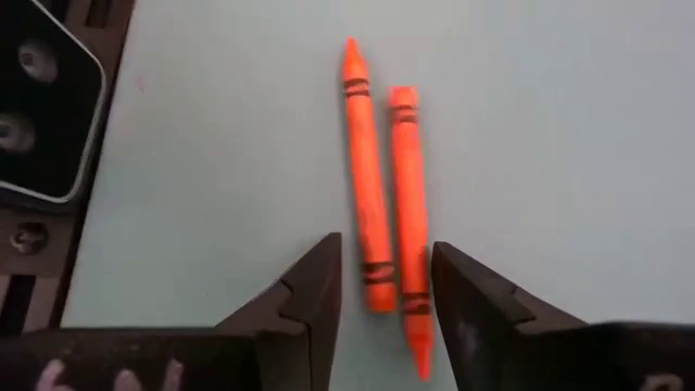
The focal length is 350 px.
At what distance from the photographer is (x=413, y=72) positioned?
12.3cm

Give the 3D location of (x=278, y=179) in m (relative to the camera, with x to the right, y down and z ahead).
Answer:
(-0.022, -0.004, 0.107)

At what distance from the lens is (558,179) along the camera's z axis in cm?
12.1

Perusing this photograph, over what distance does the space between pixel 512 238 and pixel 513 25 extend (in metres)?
0.08

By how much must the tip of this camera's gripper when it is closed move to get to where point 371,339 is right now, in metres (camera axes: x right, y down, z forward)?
(-0.005, 0.022, -0.010)

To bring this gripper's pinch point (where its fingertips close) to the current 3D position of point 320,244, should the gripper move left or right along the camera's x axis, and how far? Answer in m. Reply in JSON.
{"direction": "left", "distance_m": 0.019}

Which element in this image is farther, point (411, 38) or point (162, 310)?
point (411, 38)

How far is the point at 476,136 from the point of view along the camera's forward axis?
12.1cm

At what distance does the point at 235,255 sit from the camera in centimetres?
10.1

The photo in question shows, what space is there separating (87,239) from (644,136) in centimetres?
18.8

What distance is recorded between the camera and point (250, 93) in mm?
113

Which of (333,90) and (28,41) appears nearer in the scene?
(28,41)

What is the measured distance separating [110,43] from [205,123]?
0.134 feet

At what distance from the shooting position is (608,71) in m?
0.14

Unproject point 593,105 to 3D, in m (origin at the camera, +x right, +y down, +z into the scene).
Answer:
(0.090, -0.033, 0.131)

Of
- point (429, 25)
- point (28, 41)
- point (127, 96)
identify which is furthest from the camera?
point (429, 25)

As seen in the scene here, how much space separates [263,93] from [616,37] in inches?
5.52

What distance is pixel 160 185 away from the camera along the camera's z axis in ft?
0.34

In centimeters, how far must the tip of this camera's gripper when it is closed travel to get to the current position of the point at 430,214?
1.9

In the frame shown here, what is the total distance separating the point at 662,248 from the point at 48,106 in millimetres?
190

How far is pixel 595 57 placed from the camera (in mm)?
136

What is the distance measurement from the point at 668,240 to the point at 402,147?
0.10 metres

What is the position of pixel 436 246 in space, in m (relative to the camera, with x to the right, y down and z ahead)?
(0.024, 0.015, 0.101)

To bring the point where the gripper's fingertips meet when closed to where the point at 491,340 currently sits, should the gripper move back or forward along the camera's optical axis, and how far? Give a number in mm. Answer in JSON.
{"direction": "back", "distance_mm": 40}

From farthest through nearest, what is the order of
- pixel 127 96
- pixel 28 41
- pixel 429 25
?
pixel 429 25 → pixel 127 96 → pixel 28 41

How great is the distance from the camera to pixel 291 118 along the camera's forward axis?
0.364 ft

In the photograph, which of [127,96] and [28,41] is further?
[127,96]
